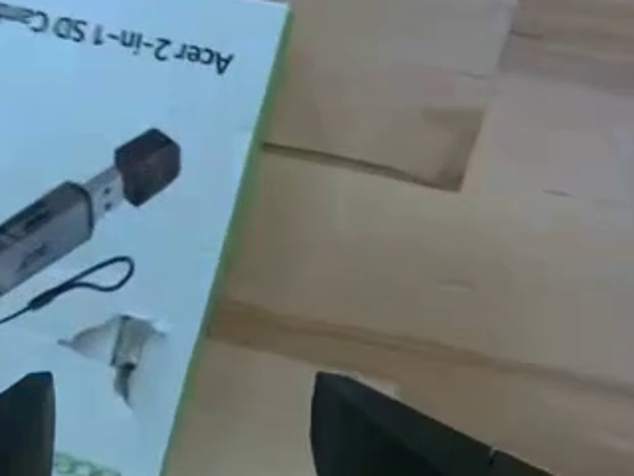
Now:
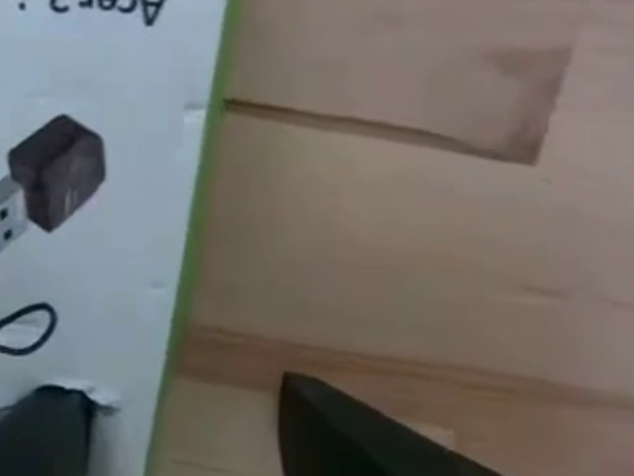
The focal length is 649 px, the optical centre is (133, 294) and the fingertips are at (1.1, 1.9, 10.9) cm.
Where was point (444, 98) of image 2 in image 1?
[397, 142]
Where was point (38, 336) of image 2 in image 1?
[120, 279]
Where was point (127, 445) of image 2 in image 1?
[174, 360]
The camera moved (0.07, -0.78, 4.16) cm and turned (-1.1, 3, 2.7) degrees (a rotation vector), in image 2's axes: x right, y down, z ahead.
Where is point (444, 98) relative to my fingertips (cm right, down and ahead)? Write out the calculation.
In image 1: (397, 142)
Lens distortion: small
Corrected for the turn = (397, 142) rotated by (1.1, -3, -2.7) degrees = (352, 121)
Parallax in x = 352 - 444 = -92 px
Pixels from centre = 352 - 133 = 219 px
Depth = (focal length · move right - pixels from centre · move ahead) / parallax = (649 · 0.07 - 219 · 4.16) / (-92) = (45.43 - 911.04) / (-92) = -865.61 / (-92) = 9.4 cm
Right of the camera = (x - centre x) · depth / focal length = (444 - 133) · 9.4 / 649 = 4.5 cm
Down from the camera = (y - centre y) · depth / focal length = (98 - 294) · 9.4 / 649 = -2.8 cm
From the fingertips = (right, down, depth) - fingertips = (4.5, -2.8, 9.4) - (1.1, 1.9, 10.9) = (3.4, -4.7, -1.5) cm
Is that point where the fingertips would close? no
